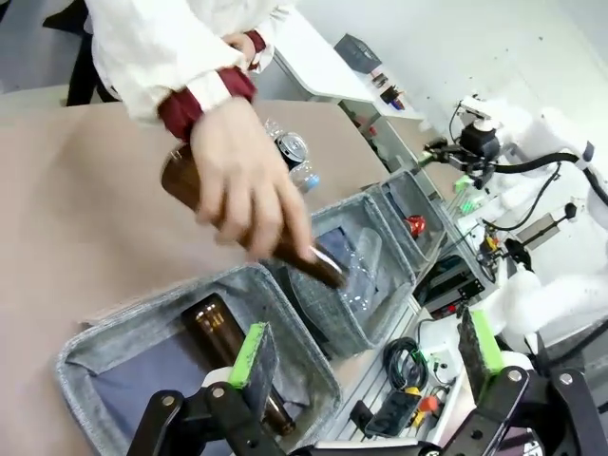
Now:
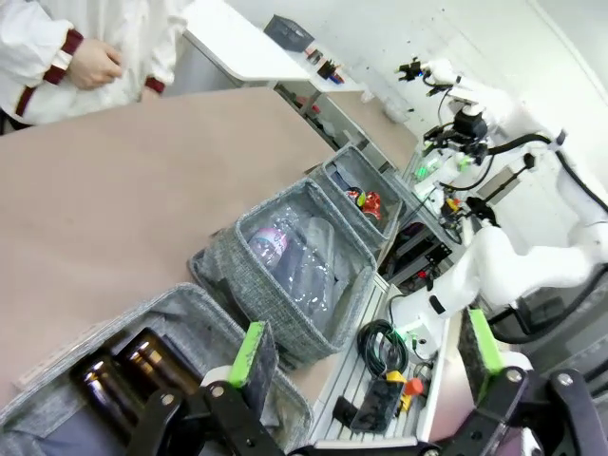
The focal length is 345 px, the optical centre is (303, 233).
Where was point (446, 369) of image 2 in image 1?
[461, 396]
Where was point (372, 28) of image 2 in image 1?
[437, 59]
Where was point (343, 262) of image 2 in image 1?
[385, 275]
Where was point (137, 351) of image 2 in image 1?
[202, 311]
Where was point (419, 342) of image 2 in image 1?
[440, 366]
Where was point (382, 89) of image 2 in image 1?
[440, 121]
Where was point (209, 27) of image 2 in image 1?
[287, 38]
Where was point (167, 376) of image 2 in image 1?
[225, 338]
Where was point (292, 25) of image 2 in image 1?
[361, 45]
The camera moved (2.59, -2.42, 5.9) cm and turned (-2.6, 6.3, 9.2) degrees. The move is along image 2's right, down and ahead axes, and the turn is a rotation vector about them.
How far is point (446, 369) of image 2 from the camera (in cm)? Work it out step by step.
Match in image 1: (461, 396)
Lens distortion: too large to triangulate
Depth by eye ≈ 91.8 cm
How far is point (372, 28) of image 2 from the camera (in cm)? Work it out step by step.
Match in image 1: (437, 59)
Lens distortion: too large to triangulate
Depth by eye ≈ 243.4 cm
